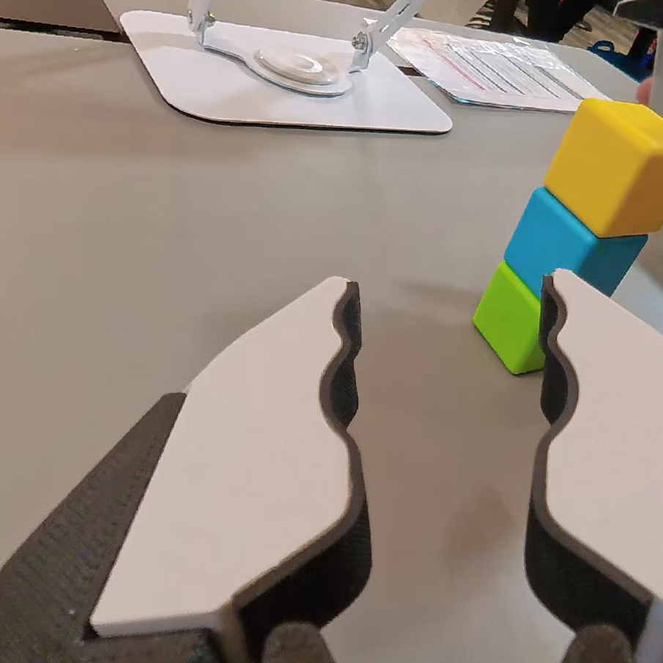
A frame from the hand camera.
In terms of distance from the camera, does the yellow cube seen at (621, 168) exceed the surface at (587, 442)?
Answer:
Yep
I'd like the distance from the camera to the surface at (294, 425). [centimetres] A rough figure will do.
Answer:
9
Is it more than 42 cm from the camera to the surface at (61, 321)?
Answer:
Nope
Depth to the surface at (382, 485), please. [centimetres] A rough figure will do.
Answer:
22
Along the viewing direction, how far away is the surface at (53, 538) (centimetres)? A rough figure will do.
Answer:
8
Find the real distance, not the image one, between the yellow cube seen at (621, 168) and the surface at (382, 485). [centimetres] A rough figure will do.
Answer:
15
